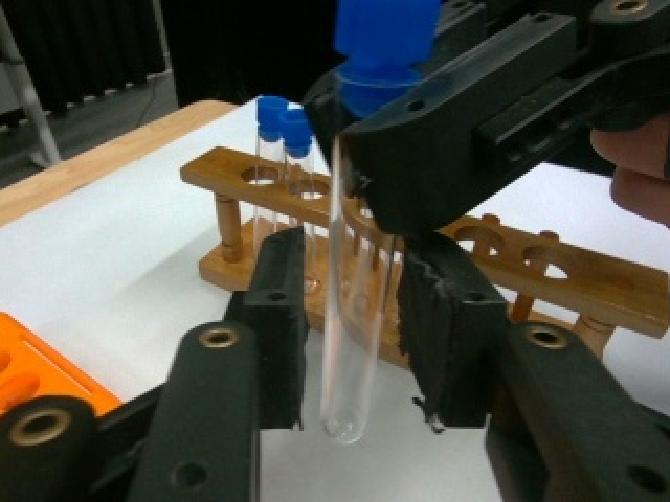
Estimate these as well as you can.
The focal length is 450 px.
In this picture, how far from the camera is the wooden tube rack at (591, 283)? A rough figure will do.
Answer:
19cm
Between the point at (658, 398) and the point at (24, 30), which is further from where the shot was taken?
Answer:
the point at (24, 30)
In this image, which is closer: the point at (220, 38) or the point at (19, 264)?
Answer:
the point at (19, 264)
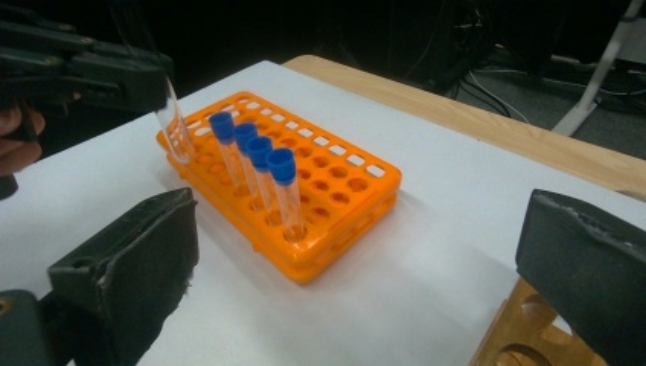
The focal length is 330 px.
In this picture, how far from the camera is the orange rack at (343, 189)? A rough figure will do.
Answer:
27cm
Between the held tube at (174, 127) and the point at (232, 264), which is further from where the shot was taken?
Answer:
the point at (232, 264)
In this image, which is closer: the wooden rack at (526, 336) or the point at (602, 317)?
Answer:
the point at (602, 317)
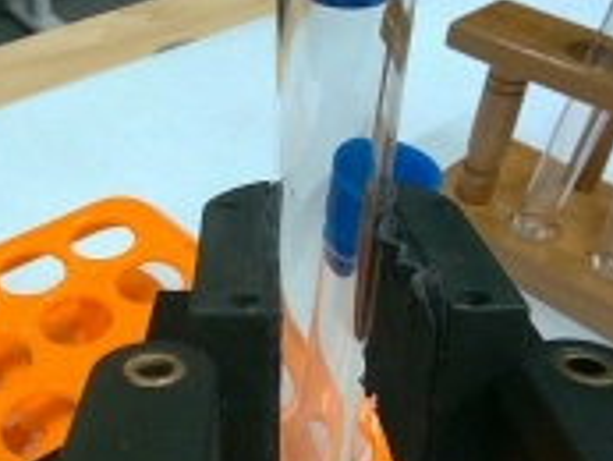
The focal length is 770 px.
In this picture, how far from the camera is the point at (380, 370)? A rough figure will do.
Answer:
9cm
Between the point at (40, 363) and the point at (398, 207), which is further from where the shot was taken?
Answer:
the point at (40, 363)
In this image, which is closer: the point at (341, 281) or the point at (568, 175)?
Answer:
the point at (341, 281)
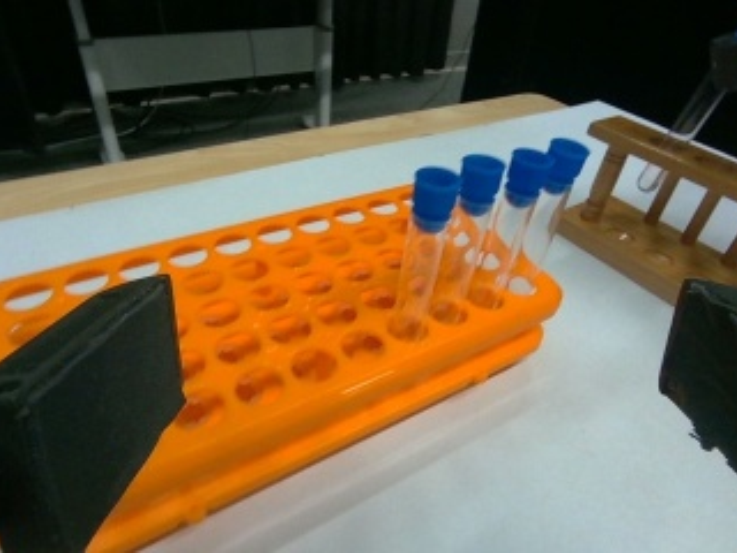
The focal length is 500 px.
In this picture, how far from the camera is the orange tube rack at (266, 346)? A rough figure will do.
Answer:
20cm
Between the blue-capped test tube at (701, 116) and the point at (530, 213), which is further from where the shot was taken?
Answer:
the blue-capped test tube at (701, 116)
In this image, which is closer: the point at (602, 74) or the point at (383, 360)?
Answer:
the point at (383, 360)
